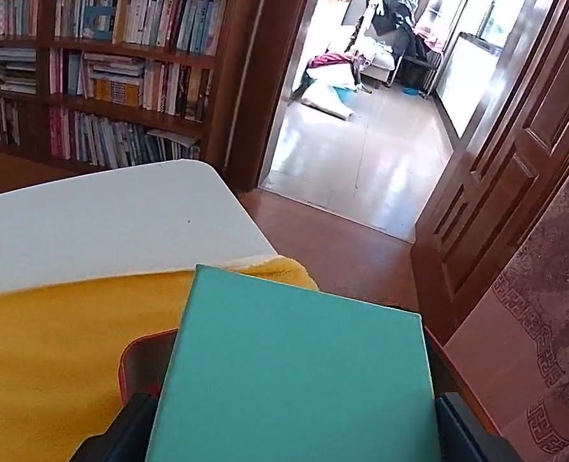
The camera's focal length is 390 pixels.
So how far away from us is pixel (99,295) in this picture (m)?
0.26 metres
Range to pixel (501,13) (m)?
3.05 metres
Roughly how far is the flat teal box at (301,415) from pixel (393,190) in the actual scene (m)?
2.12 metres
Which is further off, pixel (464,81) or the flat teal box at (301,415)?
pixel (464,81)
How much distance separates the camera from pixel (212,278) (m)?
0.12 metres
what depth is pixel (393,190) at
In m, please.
2.11 metres
